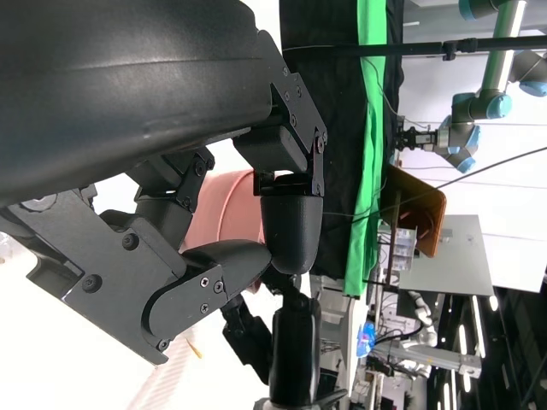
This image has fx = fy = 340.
The depth of the green cloth @ (369, 145) is 95 centimeters.
Of the point at (457, 251) and the point at (142, 385), the camera is closer to the point at (142, 385).
Of the point at (414, 97) and the point at (432, 275), the more remote from the camera is the point at (414, 97).
